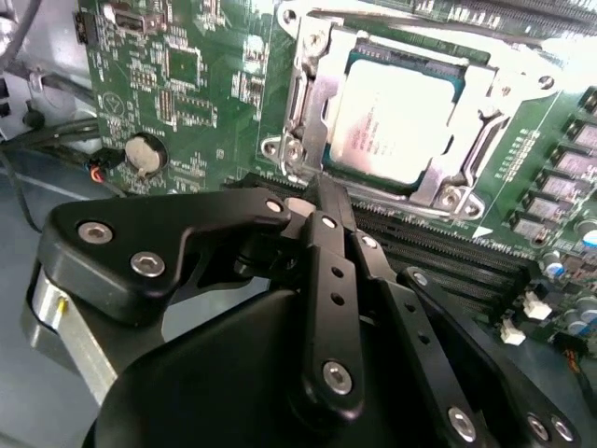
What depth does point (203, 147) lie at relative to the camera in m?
0.184

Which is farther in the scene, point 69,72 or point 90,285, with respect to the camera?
point 69,72

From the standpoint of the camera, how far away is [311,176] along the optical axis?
170 millimetres

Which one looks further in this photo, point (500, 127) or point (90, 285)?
point (500, 127)

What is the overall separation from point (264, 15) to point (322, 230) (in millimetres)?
89

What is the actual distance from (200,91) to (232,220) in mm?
96

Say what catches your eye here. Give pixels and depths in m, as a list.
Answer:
- metal-framed socket (296,104): 0.152 m
- cpu (397,121): 0.142 m
- green motherboard (187,66): 0.162 m

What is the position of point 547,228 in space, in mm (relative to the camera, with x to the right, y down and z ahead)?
(106, 3, 155)

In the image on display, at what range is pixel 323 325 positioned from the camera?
7.2 centimetres

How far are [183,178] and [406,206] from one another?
0.381ft

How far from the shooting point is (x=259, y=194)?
0.114 m

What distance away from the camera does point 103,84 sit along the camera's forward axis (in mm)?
180

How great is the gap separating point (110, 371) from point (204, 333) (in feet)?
0.053

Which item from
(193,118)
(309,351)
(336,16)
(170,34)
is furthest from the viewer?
(193,118)

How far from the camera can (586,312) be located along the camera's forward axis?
0.539 feet

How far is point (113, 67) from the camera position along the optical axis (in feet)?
0.569

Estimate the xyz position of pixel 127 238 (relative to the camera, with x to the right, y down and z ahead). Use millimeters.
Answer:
(-34, 3, 74)

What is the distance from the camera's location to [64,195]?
220 millimetres
